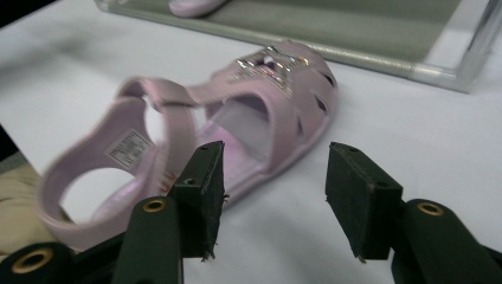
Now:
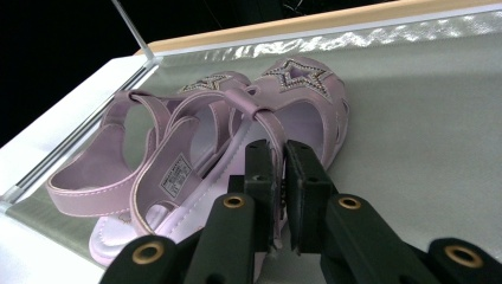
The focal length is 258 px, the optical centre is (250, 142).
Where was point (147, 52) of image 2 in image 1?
out of view
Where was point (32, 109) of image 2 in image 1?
out of view
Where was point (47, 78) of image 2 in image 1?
out of view
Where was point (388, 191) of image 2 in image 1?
[332, 0]
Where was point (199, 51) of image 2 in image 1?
out of view
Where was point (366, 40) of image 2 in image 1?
out of view
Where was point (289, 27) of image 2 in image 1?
out of view
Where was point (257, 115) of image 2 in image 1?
moved
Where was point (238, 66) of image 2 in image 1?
out of view
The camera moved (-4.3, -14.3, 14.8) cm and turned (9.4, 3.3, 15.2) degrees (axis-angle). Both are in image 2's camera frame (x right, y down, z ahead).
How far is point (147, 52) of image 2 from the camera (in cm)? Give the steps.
Match in image 1: out of view, so can't triangulate
Depth ≈ 38.7 cm
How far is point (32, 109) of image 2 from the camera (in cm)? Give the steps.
Match in image 1: out of view, so can't triangulate
Depth ≈ 82.1 cm
